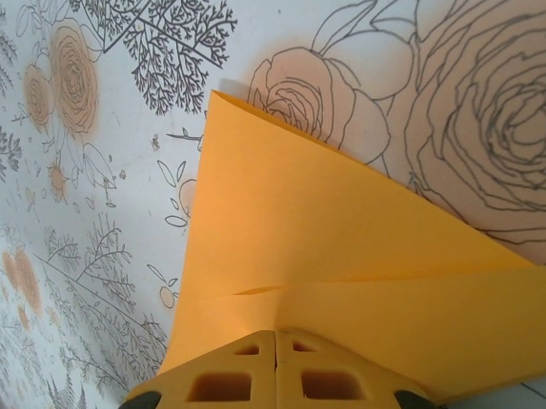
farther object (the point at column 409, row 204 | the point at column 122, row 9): The point at column 122, row 9
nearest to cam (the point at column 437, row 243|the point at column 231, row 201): The point at column 437, row 243
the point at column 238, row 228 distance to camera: 93 mm
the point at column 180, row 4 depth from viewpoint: 93 mm
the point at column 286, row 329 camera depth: 89 mm
